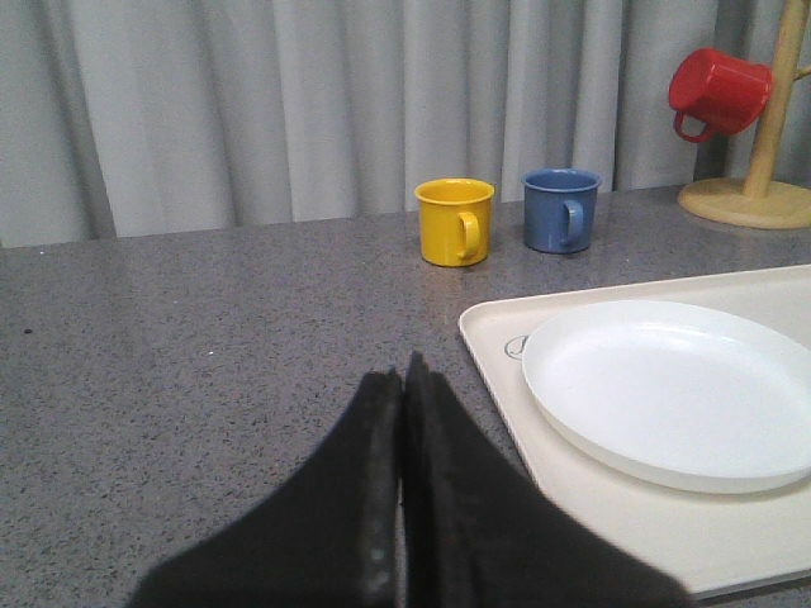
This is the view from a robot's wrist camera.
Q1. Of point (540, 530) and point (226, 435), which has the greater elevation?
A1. Point (540, 530) is higher.

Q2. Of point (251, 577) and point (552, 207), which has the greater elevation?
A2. Point (251, 577) is higher.

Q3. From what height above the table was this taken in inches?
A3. It's 9.5 in up.

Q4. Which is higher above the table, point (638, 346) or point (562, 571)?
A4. It's point (562, 571).

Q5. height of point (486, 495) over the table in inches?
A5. Its height is 7.3 in.

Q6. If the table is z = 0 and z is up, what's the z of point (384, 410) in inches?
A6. Its height is 7.1 in.

